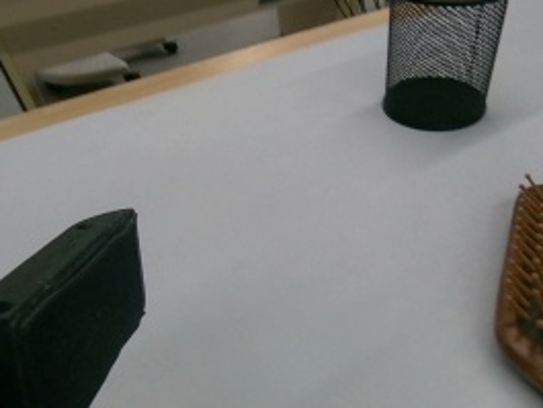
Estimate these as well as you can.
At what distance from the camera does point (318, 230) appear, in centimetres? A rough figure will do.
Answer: Roughly 26 cm from the viewpoint.
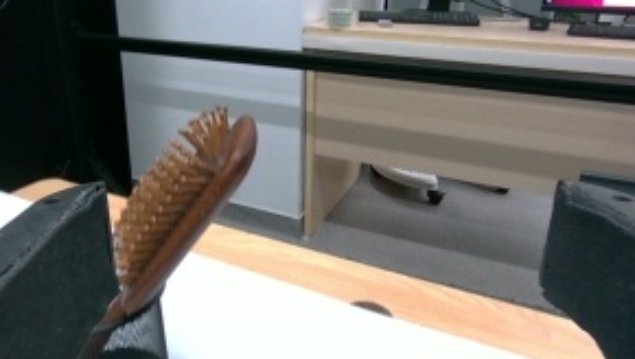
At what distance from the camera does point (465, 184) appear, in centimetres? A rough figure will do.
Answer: Roughly 216 cm from the viewpoint.
